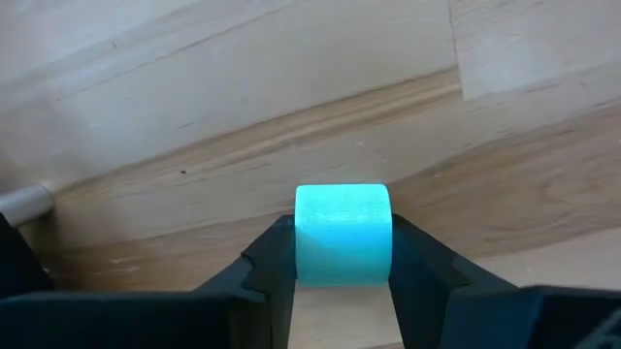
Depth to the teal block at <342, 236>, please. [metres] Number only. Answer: 0.09
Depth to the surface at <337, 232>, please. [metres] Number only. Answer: 0.09
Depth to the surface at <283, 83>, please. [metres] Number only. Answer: 0.09
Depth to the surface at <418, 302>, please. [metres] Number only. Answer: 0.08
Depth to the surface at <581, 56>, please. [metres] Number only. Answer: 0.08
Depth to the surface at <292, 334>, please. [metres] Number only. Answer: 0.12
